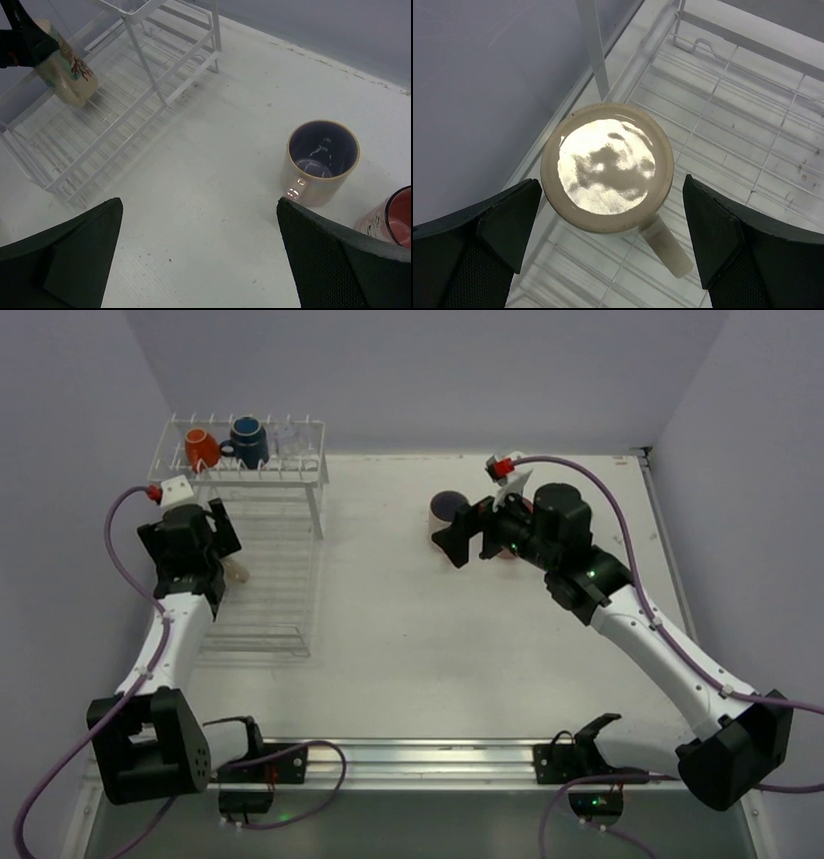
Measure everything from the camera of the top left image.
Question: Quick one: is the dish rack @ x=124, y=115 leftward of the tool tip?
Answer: Yes.

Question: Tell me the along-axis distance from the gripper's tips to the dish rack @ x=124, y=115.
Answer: 258 millimetres.

